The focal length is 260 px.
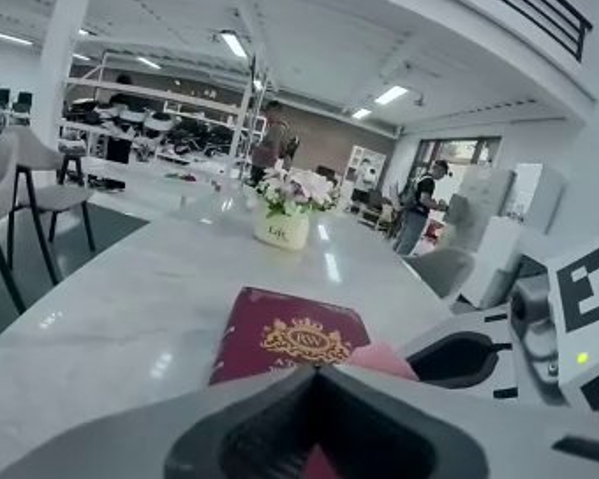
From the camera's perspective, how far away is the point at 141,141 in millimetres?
2111

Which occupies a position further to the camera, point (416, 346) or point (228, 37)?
point (228, 37)

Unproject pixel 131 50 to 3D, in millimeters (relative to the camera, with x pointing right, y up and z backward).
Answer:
(-2023, 2247, -2476)

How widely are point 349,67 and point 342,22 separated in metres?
1.196

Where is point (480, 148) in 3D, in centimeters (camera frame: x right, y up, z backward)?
(294.0, 148.5, -369.9)

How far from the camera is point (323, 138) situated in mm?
4602

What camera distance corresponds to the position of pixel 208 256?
47.7 centimetres

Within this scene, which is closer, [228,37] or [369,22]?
[369,22]

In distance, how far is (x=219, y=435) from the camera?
2.13 inches

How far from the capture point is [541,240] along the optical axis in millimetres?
2164

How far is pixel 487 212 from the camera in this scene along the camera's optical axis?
2792mm

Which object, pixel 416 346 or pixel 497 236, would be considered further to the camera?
pixel 497 236

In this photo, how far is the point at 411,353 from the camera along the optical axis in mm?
180

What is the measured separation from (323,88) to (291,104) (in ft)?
2.395

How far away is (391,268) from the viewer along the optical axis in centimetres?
70.7

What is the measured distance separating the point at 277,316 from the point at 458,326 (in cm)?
18.7

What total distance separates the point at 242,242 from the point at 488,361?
518mm

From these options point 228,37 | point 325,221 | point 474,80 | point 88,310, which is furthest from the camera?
point 228,37

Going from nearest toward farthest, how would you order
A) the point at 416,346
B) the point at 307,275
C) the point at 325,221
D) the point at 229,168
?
the point at 416,346, the point at 307,275, the point at 325,221, the point at 229,168

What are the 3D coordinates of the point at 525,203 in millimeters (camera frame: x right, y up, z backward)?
(2367, 375, -2257)

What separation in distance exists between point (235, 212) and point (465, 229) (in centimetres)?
330.8

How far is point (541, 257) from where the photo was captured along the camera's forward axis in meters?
2.160

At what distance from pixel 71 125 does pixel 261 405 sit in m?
3.173
